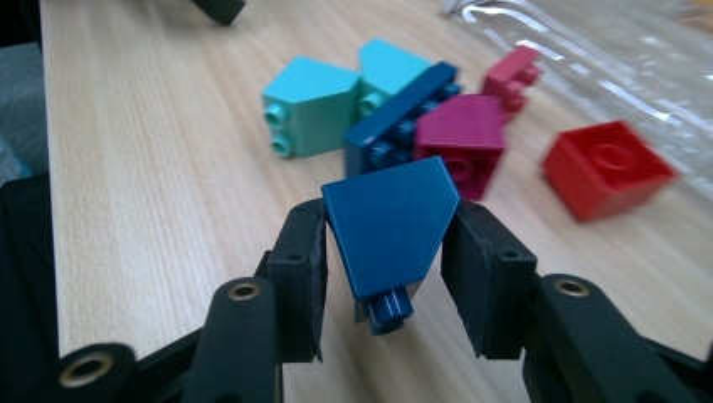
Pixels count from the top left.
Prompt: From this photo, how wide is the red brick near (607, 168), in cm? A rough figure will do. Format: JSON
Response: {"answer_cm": 4}

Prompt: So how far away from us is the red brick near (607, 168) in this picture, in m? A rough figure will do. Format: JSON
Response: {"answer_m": 0.14}

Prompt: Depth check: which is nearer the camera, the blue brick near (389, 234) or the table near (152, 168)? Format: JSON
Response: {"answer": "blue brick"}

